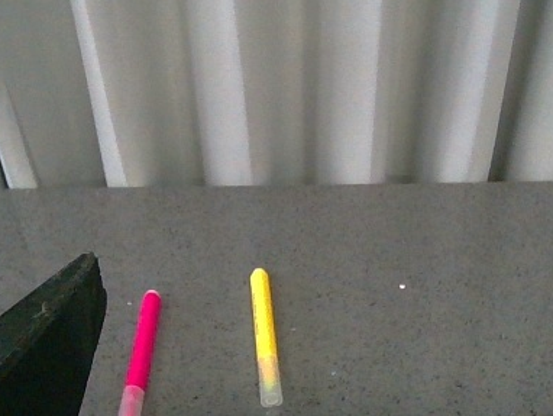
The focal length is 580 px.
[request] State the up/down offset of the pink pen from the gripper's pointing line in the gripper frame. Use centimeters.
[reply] 28.6 cm down
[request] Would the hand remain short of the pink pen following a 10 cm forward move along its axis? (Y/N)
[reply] Y
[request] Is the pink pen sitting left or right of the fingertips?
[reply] left
